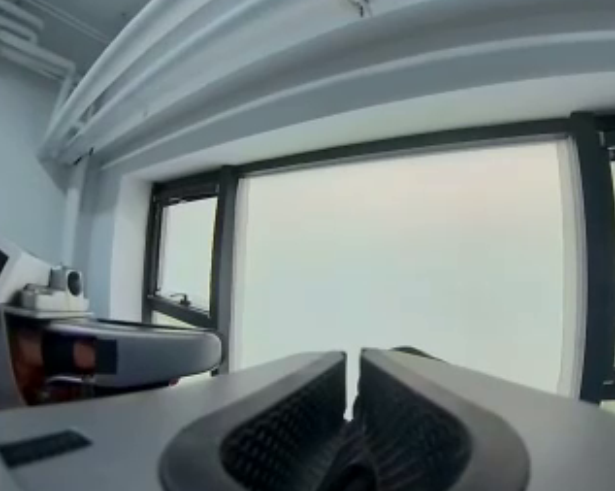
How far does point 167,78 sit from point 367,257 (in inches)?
44.28

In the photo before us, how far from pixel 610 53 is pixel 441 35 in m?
0.513

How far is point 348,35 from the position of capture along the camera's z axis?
85.4cm

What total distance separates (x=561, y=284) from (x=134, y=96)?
1938 millimetres

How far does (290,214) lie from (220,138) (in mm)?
493

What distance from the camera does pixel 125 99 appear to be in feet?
4.191

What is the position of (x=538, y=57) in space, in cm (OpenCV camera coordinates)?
(62.1, -51.8, 55.0)

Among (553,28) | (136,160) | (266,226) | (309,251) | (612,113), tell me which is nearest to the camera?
(553,28)

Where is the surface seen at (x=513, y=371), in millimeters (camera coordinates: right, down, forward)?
(691, 463, 833)

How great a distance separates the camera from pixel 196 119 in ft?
4.752

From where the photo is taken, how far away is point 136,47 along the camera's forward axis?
86.6 centimetres

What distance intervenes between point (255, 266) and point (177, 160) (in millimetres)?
730

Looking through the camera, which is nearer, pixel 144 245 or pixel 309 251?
pixel 309 251

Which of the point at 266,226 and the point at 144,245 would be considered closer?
the point at 266,226

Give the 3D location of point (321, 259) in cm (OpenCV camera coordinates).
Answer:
(6.1, 6.3, 134.8)

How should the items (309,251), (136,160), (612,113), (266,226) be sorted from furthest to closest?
1. (136,160)
2. (266,226)
3. (309,251)
4. (612,113)

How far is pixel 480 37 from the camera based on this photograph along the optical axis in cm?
64.8

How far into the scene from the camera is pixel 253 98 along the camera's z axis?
3.926 feet

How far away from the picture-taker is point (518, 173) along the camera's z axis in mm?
856

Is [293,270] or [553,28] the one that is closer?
[553,28]

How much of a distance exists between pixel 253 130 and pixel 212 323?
1.097 m

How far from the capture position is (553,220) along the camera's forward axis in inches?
30.61

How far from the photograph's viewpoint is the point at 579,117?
2.115 feet
